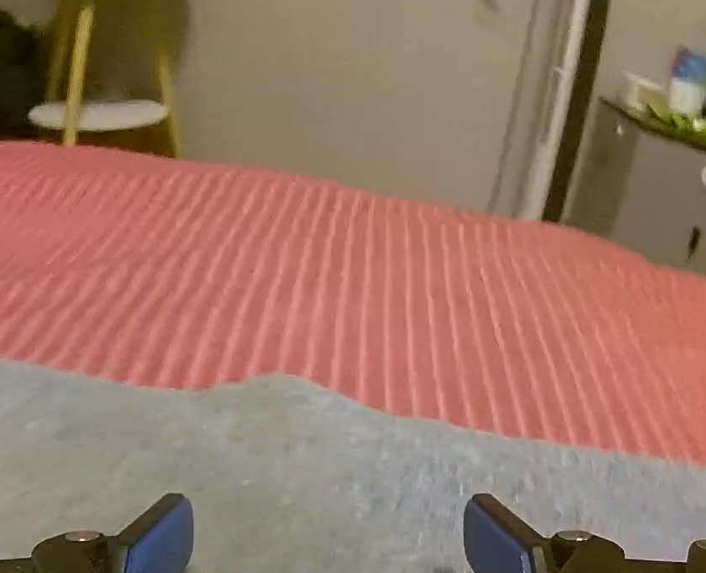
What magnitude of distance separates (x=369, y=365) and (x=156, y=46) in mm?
1689

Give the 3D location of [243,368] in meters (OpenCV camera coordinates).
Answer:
(-0.052, 0.039, 0.295)

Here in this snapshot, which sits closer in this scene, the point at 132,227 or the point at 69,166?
the point at 132,227

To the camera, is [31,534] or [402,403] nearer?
[31,534]

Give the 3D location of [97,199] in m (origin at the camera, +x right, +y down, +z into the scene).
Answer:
(-0.195, -0.071, 0.454)

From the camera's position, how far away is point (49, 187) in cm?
46.9

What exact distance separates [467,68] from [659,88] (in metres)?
0.55

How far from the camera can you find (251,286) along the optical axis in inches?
14.33

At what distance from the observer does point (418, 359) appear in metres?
0.32

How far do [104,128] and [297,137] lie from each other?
58.1 cm

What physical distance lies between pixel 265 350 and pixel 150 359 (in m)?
0.06

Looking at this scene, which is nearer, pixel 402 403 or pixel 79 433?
pixel 79 433

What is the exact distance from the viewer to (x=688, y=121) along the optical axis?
140.5 cm

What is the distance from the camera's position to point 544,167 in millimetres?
1550

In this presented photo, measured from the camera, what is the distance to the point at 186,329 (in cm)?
31.7

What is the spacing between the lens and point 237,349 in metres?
0.31

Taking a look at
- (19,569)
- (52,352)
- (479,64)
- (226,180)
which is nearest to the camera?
(19,569)

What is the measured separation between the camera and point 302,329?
1.088 feet

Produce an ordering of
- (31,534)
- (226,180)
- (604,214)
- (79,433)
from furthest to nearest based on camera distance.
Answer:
1. (604,214)
2. (226,180)
3. (79,433)
4. (31,534)

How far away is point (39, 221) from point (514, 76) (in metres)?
1.59

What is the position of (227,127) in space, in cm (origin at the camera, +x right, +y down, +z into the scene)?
(-37.8, -49.2, 185.0)

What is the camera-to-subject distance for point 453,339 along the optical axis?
345 mm

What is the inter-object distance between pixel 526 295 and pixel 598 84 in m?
1.43
